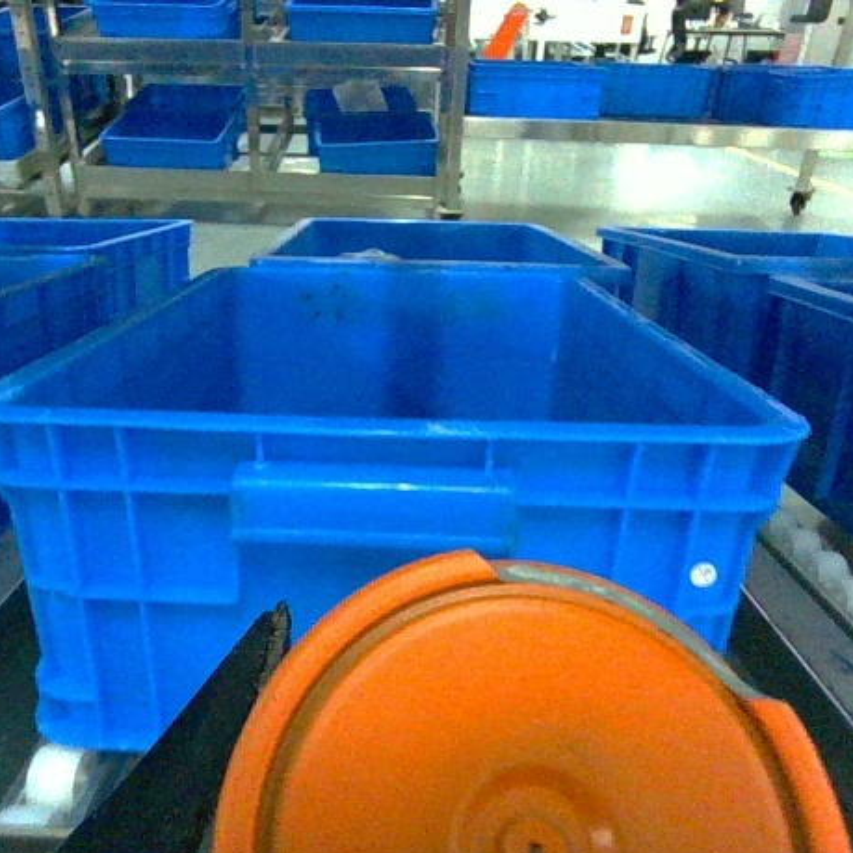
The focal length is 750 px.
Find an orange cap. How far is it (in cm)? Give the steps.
Position in the image: (528, 746)
Edges: (248, 721), (800, 721)
Size in the image = 800 - 248 = 552 px
True size: about 5.0 cm
Distance from the camera = focal length * true size / size in the image = 750 * 5.0 / 552 = 6.8 cm
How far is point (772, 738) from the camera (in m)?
0.07
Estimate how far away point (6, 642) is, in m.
0.41
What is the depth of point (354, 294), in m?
0.67
